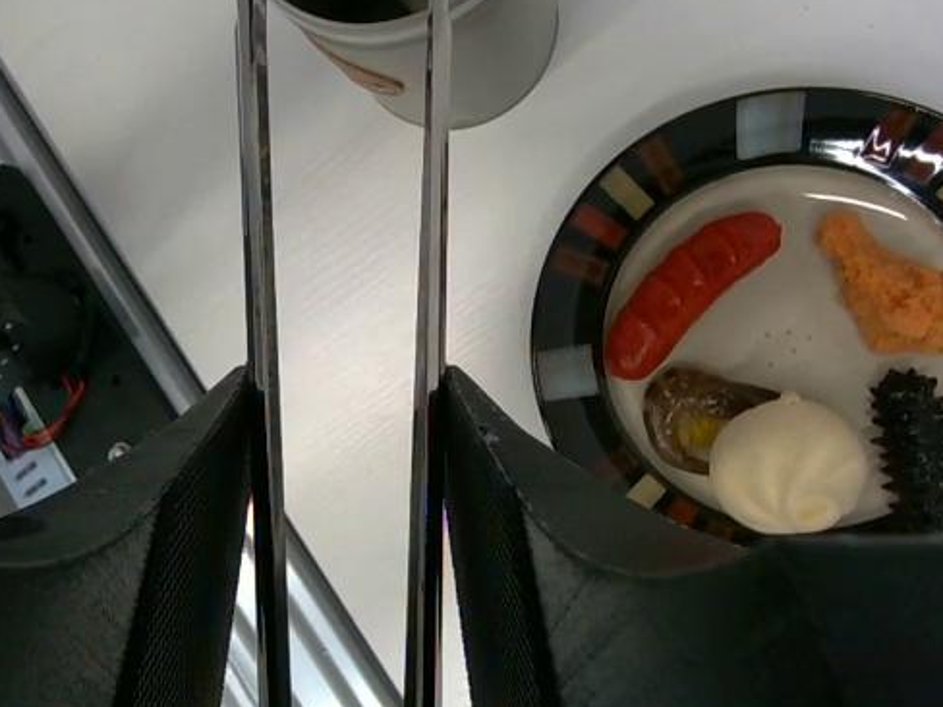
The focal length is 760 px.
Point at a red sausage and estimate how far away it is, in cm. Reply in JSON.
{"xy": [735, 246], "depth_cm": 32.1}
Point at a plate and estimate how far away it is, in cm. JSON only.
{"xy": [799, 155], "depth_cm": 32.9}
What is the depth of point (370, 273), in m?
0.396
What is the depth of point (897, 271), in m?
0.302
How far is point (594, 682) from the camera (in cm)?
5.7
